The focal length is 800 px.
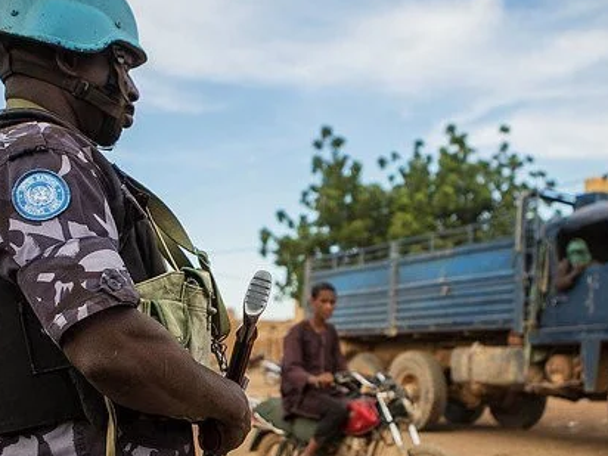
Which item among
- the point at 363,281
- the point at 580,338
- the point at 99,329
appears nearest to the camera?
the point at 99,329

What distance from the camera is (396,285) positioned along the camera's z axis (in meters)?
12.0

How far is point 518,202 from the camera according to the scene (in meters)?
10.1

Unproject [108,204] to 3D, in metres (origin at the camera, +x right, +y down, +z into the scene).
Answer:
(-0.36, -0.04, 1.48)

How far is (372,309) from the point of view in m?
12.5

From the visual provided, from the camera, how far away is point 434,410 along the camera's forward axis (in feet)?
36.2

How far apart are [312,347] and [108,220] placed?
4.64 metres

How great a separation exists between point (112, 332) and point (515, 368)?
30.3ft

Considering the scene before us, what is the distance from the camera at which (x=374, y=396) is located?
5515 millimetres

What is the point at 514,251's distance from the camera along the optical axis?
33.2ft

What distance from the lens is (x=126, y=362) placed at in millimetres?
1301

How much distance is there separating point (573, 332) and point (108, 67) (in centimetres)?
850

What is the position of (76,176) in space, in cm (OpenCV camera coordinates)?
(-39, -9, 140)

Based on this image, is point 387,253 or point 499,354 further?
point 387,253

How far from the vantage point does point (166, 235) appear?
1671 millimetres

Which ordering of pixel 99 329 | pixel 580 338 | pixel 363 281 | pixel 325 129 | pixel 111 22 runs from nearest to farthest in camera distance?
pixel 99 329 < pixel 111 22 < pixel 580 338 < pixel 363 281 < pixel 325 129

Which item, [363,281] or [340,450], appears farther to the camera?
[363,281]

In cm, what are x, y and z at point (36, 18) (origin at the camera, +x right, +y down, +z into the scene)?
(-53, -41, 160)

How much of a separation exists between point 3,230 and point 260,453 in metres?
5.16

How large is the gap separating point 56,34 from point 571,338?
338 inches

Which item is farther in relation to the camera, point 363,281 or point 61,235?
point 363,281

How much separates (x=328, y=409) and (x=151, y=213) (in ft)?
13.1

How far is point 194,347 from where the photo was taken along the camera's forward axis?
156 cm
